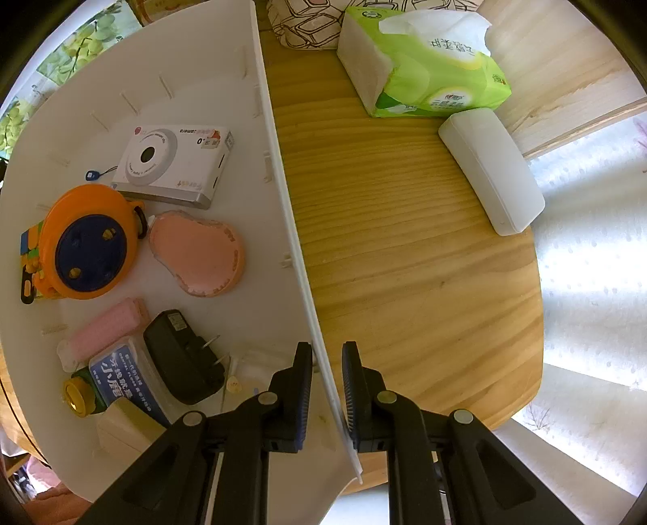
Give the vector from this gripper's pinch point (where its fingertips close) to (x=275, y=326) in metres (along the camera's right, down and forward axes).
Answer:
(-0.033, -0.011, 0.022)

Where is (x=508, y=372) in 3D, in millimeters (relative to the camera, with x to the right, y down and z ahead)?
(162, 78, 170)

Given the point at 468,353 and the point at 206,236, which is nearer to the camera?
the point at 206,236

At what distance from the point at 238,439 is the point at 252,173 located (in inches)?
5.89

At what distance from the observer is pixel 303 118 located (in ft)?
0.48

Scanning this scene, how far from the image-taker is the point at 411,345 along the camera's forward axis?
6.25 inches

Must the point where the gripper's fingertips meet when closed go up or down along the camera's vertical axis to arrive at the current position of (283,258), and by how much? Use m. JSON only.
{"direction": "up", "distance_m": 0.053}

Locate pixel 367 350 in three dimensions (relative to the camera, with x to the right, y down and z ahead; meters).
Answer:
(0.025, 0.042, 0.156)

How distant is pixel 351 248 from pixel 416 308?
5.9 centimetres

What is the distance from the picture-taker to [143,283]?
0.14m

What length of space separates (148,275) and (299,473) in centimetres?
17.4

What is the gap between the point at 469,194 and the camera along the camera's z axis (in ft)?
0.53

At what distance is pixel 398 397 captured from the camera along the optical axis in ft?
0.24

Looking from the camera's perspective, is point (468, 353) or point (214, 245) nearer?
point (214, 245)

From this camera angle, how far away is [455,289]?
0.530 feet

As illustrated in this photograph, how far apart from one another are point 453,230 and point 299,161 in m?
0.12

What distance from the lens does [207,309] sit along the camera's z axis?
14.3 cm

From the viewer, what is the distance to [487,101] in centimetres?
10.9

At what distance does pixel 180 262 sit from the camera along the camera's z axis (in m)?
0.13

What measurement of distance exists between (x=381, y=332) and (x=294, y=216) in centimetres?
9.2

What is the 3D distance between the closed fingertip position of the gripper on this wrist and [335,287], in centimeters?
4.2

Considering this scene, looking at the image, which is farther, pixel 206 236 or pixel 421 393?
pixel 421 393

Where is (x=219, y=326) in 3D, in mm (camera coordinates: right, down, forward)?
(-68, 26, 144)

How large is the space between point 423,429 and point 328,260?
0.11m

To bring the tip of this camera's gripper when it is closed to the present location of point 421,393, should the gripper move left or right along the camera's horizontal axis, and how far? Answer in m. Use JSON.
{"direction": "right", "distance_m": 0.068}
